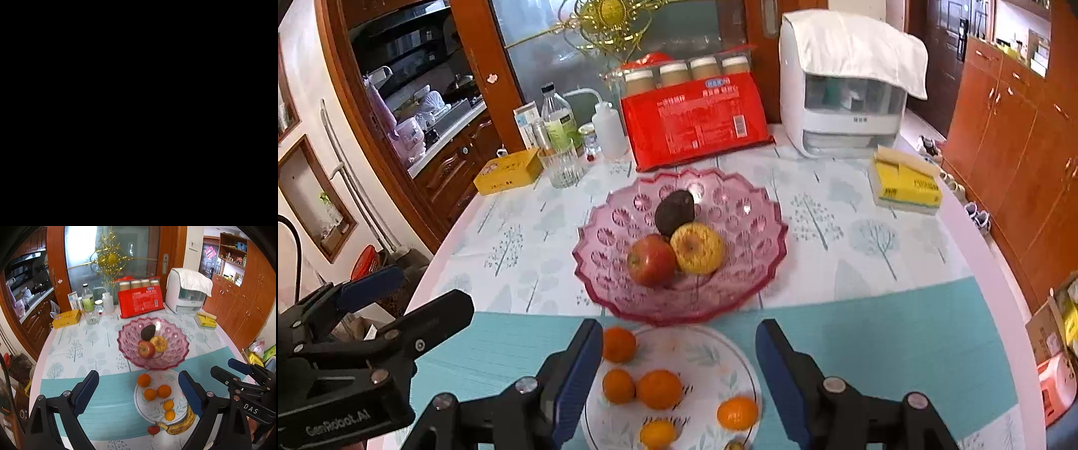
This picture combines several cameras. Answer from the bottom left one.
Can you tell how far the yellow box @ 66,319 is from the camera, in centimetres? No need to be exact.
~51 centimetres

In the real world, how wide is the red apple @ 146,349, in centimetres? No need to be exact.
~6 centimetres

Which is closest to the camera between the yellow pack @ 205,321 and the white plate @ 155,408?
The white plate

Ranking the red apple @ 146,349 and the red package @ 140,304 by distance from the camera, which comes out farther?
The red package

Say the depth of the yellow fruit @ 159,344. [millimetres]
~396 millimetres

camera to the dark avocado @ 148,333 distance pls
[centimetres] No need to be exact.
~42 centimetres

